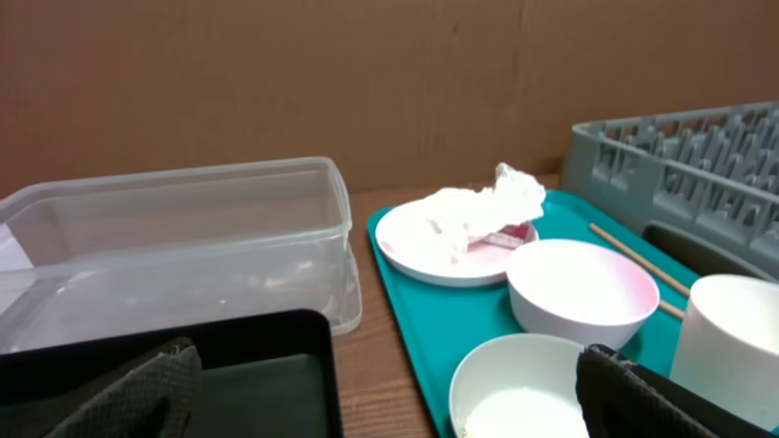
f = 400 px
finger-to-small white cup at column 726, row 359 gap (centimeters): 24.1
side shift to align with the white bowl at column 586, row 293 (centimeters): 18.4 to the right
remaining stroke from the jaw tips to the white bowl at column 586, row 293 (centimeters): 23.2
